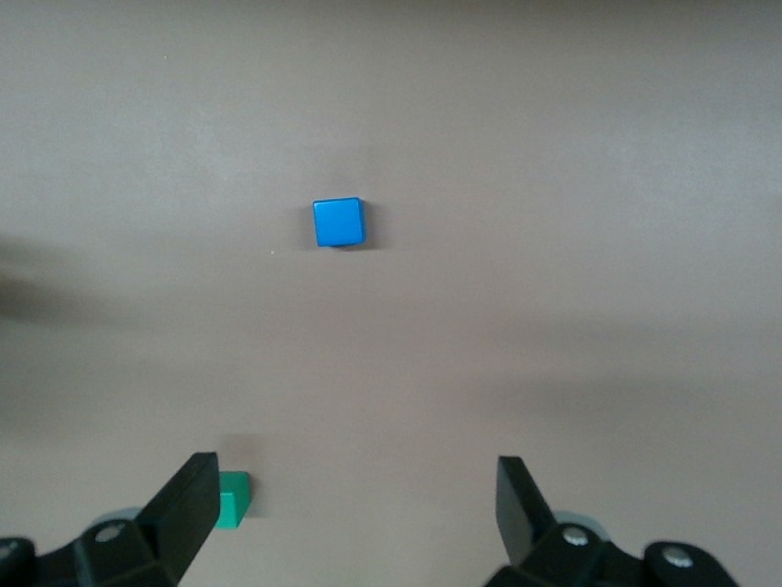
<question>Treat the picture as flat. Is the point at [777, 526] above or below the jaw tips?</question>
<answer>In the picture, the point at [777, 526] is below the jaw tips.</answer>
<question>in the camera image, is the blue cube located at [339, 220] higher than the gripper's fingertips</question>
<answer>Yes.</answer>
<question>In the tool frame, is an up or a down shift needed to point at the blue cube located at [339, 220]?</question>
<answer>You'd move up.</answer>
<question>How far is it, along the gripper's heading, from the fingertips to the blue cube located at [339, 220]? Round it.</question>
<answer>36 cm along the approach axis.</answer>
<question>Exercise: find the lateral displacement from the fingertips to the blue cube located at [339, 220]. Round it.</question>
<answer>Approximately 5 cm to the left.</answer>
